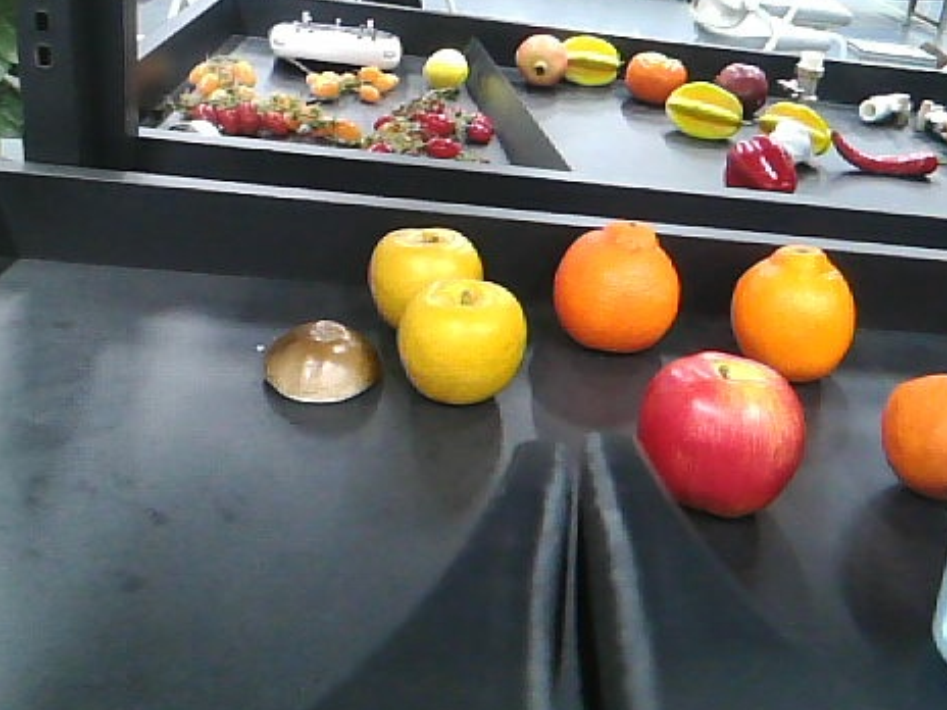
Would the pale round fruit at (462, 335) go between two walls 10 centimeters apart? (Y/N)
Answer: Y
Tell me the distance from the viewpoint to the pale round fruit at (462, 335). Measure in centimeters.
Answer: 68
